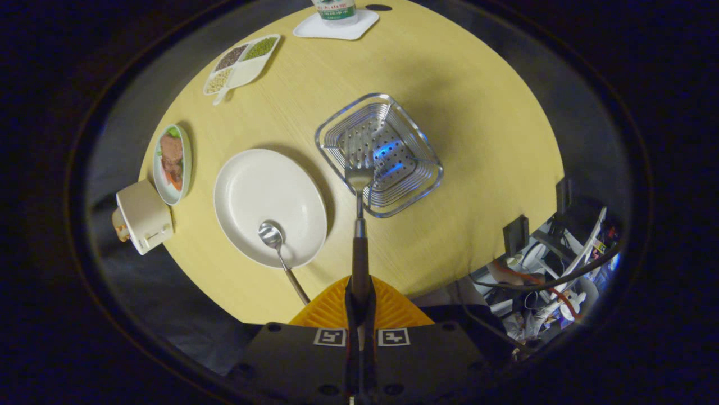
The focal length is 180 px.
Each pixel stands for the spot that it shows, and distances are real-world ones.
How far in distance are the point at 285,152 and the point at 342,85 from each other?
0.13 meters

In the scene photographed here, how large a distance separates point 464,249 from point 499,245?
0.267 ft

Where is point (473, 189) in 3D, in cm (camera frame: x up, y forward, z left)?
(3.4, 23.0, -15.8)

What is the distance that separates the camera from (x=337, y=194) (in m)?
0.24

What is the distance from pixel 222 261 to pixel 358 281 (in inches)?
15.30

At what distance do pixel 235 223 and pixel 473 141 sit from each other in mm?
397

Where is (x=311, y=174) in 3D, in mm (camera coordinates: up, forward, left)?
(56, 238, 71)

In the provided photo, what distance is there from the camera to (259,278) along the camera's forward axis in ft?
1.05

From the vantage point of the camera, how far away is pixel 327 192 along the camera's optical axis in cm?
24.6

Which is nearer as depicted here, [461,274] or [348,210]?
[348,210]

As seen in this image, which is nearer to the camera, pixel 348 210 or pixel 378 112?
pixel 378 112

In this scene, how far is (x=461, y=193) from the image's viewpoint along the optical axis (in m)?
0.23

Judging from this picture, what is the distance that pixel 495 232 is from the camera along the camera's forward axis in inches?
9.95

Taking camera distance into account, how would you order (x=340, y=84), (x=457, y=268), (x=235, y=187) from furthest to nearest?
1. (x=457, y=268)
2. (x=235, y=187)
3. (x=340, y=84)

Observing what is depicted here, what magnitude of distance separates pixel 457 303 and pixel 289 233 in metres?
0.36

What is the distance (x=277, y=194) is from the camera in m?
0.24

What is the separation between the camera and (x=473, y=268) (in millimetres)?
281

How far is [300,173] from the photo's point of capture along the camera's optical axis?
0.714ft

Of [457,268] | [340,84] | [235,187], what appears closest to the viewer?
[340,84]

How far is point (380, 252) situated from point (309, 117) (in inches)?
9.70

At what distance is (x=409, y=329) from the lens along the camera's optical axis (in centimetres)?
6.3

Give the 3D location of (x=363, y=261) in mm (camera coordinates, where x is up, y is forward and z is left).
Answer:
(-39, 119, 0)

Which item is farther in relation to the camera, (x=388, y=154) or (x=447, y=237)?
(x=447, y=237)
